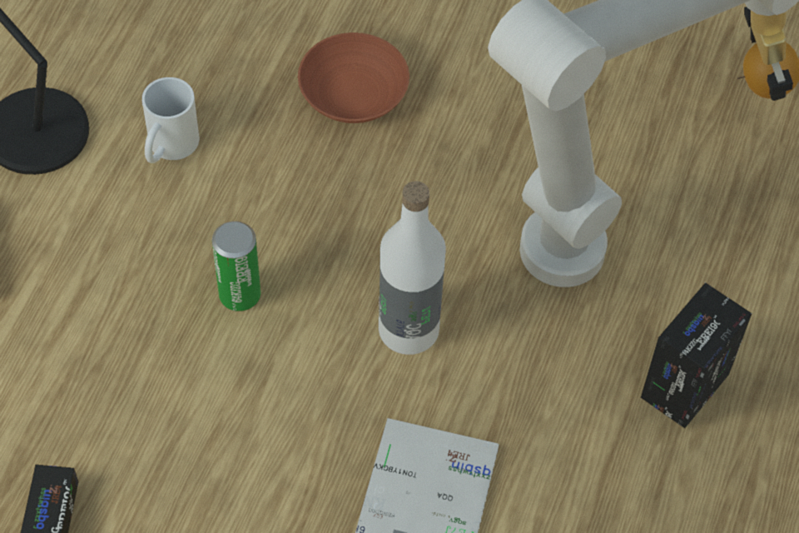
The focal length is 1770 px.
- Find the distance between pixel x=309, y=50 and the box near x=695, y=355.
- They're about 0.7 meters apart.
- If you measured from the camera, how much farther would the bowl near x=353, y=77 be than the bottle near x=411, y=276?
- The gap is 0.4 meters.
- How far is the mug near x=170, y=120 from where the picture was taken?
- Around 2.3 meters.
- How far from the camera would you say pixel x=426, y=168 is?
- I'd estimate 2.3 meters.
- how far away is the box near x=695, y=355 from the camera in this shot
- Roughly 2.0 meters from the viewpoint.
- What distance is there between pixel x=633, y=32 and the bottle near x=411, y=276?
- Somewhere around 0.4 meters.
